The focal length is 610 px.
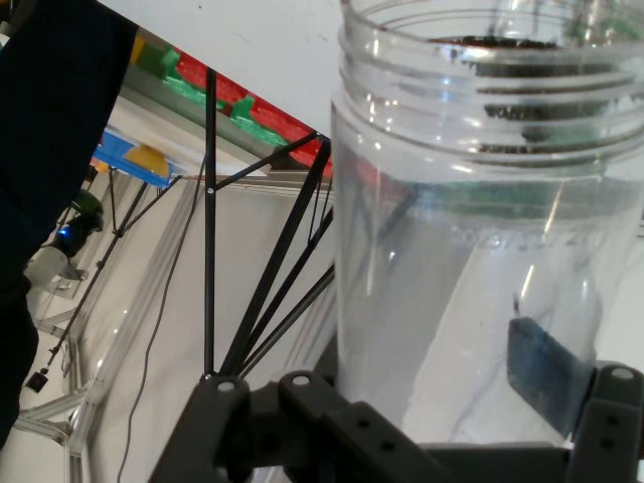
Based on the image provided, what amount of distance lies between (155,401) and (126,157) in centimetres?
86.3

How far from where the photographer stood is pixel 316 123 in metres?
0.814

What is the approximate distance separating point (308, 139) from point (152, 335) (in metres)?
1.652

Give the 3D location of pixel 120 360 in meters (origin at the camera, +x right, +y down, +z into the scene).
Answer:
(-0.889, 0.526, 2.703)

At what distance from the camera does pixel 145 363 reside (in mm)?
2391

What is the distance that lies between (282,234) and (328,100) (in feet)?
1.256

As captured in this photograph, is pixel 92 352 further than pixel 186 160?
Yes

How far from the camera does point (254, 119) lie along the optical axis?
123.3 cm

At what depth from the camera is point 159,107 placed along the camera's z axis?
1340mm

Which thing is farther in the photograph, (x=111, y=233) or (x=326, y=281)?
(x=111, y=233)

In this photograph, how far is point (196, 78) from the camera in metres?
1.123

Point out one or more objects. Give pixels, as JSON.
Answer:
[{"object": "jar", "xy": [473, 222]}]

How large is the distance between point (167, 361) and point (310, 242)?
1.253 meters

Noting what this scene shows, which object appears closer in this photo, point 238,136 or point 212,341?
point 212,341

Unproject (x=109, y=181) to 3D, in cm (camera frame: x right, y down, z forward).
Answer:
(-119.3, -33.8, 343.4)

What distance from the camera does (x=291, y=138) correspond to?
121.8 cm

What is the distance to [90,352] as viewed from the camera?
3006mm

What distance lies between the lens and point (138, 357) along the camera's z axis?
8.130 feet
